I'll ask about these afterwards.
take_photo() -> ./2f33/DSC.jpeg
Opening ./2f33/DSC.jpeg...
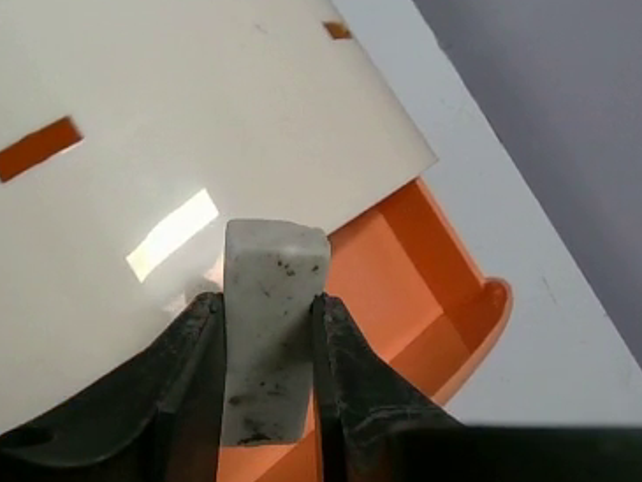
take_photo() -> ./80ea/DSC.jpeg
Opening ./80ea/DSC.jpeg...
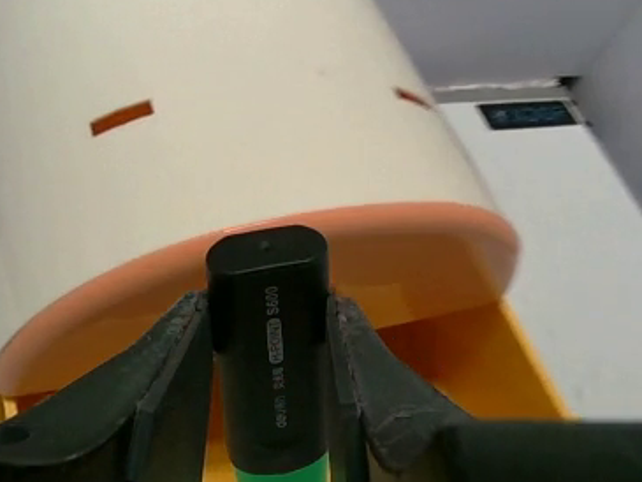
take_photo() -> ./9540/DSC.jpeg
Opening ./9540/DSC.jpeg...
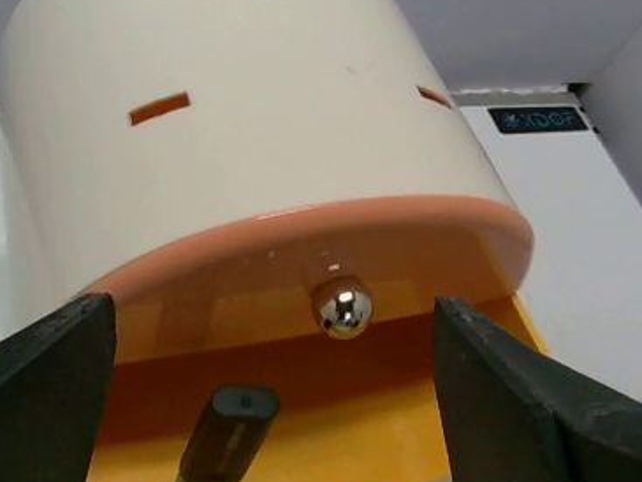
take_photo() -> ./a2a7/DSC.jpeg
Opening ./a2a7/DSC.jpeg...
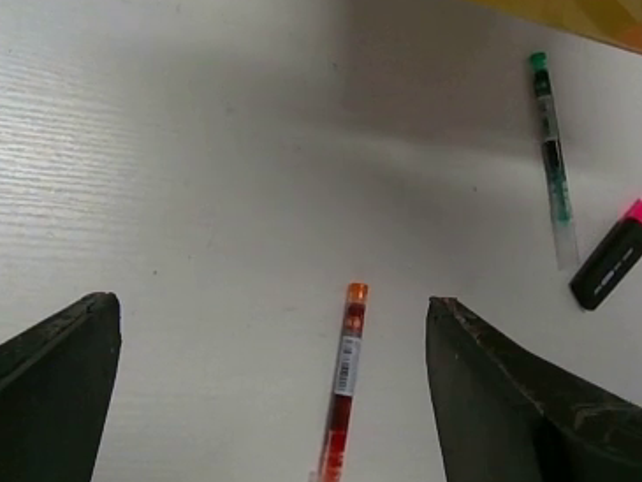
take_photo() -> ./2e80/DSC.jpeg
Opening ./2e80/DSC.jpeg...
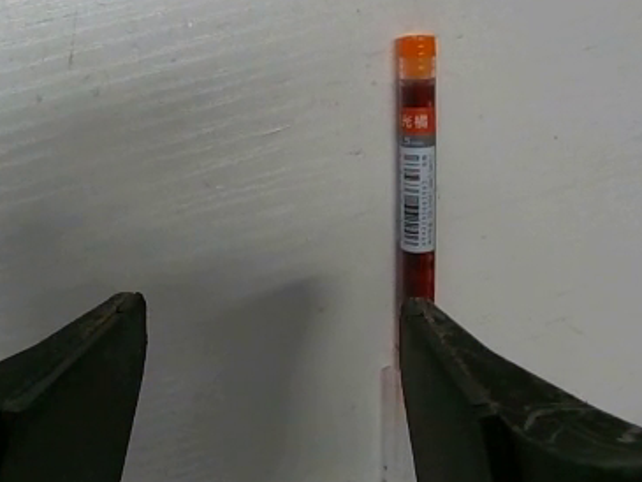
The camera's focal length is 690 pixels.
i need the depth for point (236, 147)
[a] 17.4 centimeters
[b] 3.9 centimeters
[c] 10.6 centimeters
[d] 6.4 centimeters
a

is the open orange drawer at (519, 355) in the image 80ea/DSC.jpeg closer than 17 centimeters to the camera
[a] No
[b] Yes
a

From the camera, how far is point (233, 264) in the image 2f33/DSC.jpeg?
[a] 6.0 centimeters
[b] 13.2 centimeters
b

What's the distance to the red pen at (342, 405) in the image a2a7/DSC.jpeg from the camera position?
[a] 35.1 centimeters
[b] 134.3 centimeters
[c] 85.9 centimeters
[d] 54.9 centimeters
a

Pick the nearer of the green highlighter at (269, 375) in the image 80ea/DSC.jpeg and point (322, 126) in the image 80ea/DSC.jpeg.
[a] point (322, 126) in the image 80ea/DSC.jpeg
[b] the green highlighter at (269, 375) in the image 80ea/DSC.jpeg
b

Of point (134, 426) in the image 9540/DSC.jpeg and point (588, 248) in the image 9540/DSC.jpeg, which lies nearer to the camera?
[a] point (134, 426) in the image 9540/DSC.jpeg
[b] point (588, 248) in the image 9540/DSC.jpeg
a

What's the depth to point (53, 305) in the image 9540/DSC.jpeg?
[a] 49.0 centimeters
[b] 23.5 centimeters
b

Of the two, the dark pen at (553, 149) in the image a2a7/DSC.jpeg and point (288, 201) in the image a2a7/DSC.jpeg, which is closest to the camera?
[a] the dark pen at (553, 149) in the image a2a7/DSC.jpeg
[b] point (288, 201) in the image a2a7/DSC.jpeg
b

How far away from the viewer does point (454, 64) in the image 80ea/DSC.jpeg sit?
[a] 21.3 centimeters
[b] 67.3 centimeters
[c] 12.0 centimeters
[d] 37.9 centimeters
b

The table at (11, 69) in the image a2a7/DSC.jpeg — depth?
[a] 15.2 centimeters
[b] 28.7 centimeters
b

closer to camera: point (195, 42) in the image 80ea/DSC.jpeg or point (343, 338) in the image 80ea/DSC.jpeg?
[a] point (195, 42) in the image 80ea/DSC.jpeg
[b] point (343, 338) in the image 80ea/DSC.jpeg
b

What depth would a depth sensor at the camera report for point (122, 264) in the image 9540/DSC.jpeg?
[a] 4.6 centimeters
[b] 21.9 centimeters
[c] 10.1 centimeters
b

